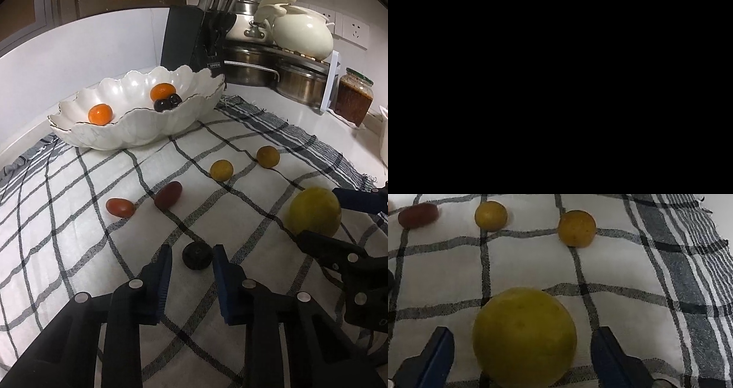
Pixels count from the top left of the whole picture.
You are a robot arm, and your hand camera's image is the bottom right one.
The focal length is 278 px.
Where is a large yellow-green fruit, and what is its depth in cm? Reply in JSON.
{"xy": [523, 338], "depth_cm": 10.4}
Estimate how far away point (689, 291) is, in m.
0.16
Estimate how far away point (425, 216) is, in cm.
20.1
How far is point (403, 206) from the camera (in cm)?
22.2
